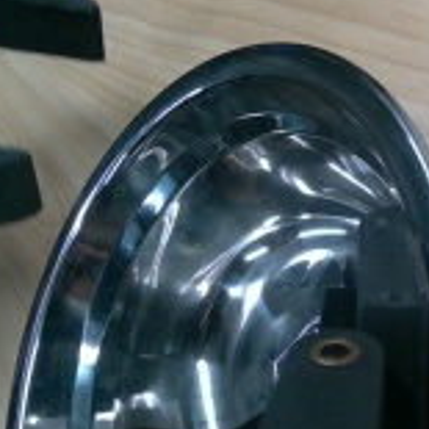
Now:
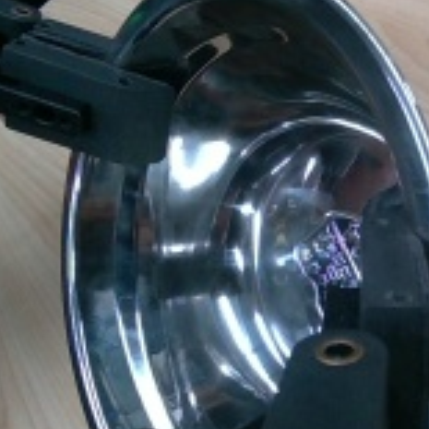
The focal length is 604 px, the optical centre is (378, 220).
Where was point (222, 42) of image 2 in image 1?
moved
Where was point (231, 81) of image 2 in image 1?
moved
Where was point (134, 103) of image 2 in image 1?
moved
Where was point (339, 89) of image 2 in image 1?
moved
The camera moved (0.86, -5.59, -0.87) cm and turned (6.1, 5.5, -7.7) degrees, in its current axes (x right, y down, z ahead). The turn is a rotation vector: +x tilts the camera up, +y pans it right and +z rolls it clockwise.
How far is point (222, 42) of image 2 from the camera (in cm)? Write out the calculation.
Same point in image 1: it moved, so can't triangulate
Estimated depth ≈ 13.3 cm
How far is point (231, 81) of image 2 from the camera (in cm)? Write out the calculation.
Same point in image 1: it moved, so can't triangulate
Estimated depth ≈ 14.3 cm
